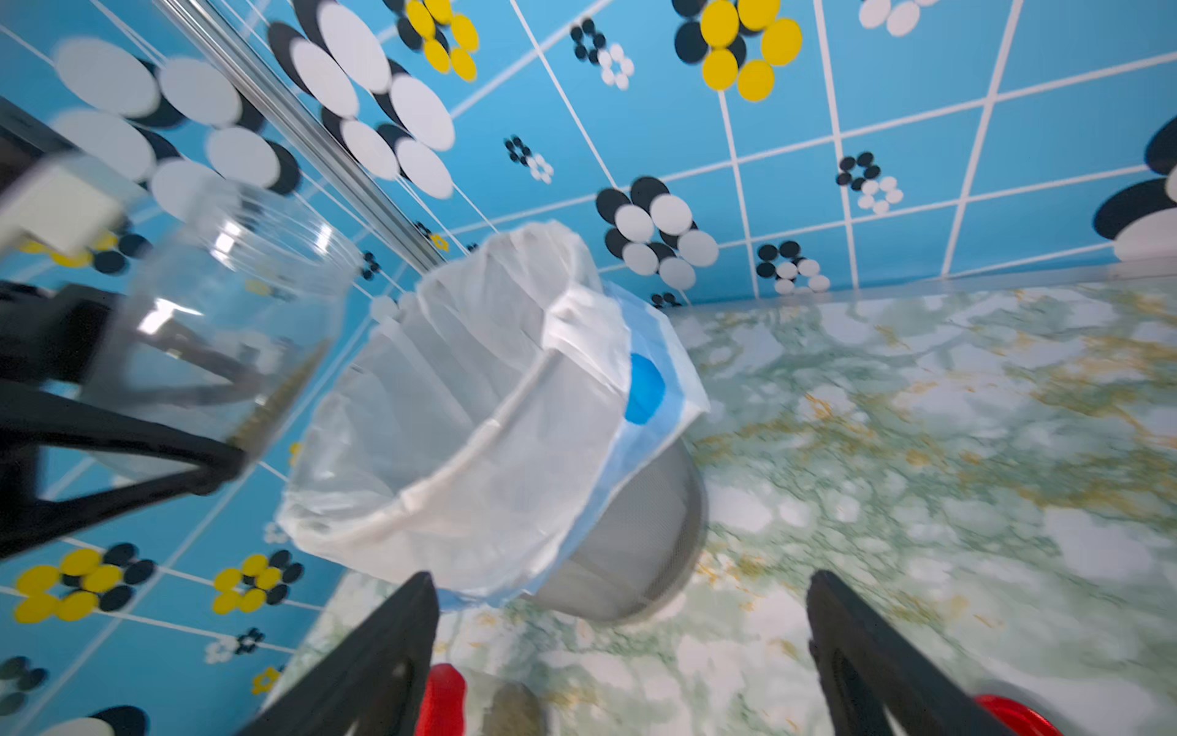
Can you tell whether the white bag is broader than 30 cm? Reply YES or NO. NO
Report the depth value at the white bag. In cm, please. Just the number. 36.2
